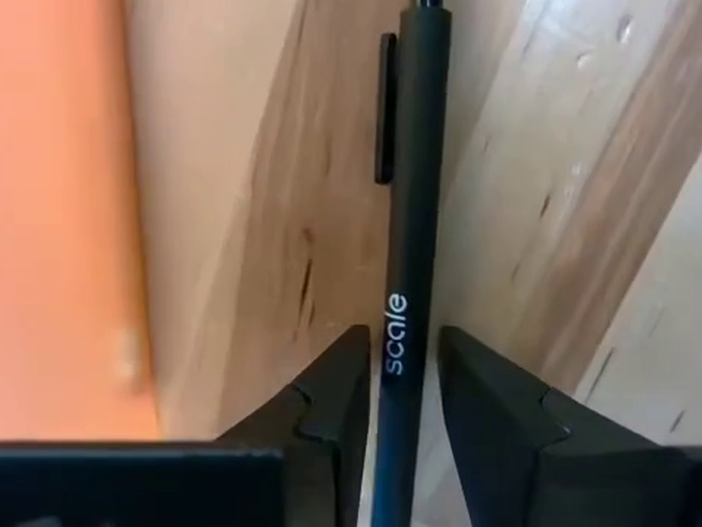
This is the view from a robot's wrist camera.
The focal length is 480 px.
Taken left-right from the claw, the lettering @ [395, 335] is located 0.5 centimetres to the left.
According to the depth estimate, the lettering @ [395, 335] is 9.7 centimetres from the camera.
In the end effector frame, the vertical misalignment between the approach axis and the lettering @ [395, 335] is 0.9 centimetres up.
